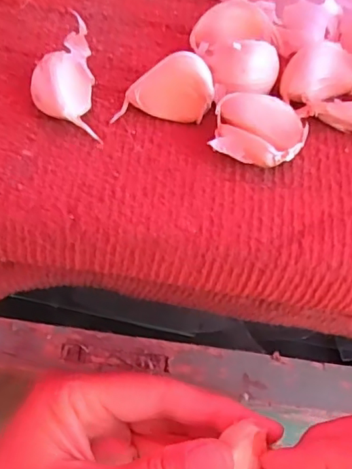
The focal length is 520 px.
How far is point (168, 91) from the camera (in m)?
0.18
